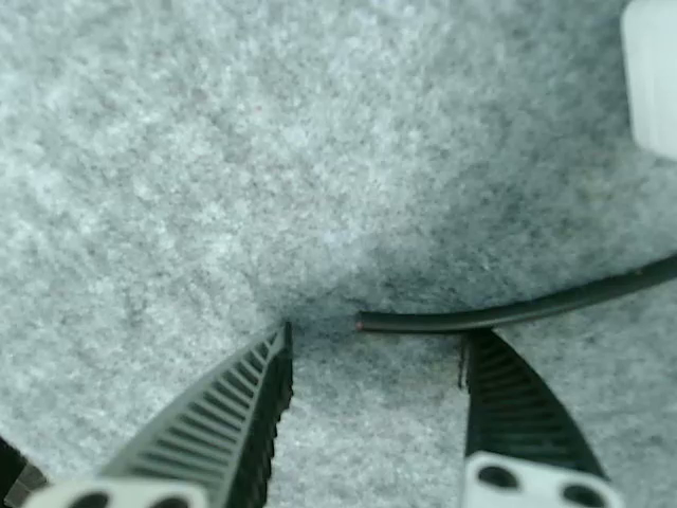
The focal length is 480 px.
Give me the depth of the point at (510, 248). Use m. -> Approximately 0.148 meters
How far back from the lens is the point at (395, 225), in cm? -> Approximately 14.5 centimeters
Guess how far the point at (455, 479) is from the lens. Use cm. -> Approximately 19.4 centimeters
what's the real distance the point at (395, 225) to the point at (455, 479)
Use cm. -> Approximately 11.6 centimeters
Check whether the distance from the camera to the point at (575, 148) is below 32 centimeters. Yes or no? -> Yes
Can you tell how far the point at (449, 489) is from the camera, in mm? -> Approximately 197 millimeters
